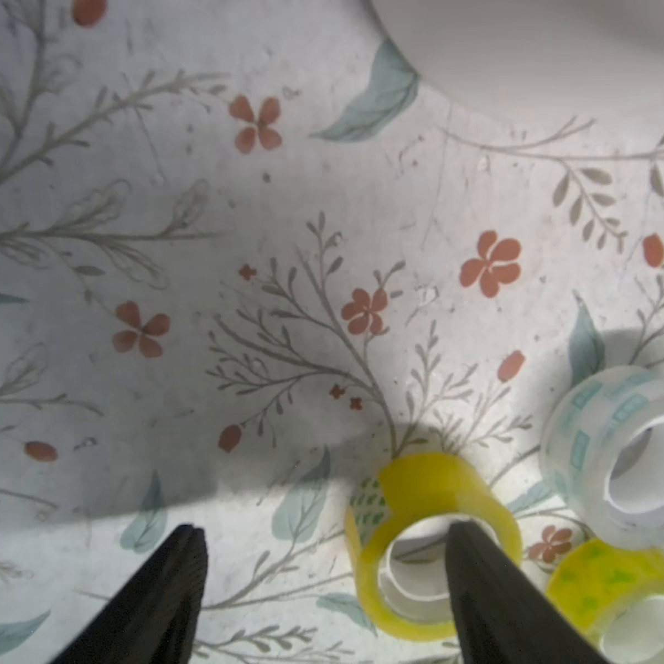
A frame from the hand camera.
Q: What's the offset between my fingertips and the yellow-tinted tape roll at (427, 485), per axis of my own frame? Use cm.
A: It needs 2.9 cm to the right, 0.6 cm up and 1.2 cm forward.
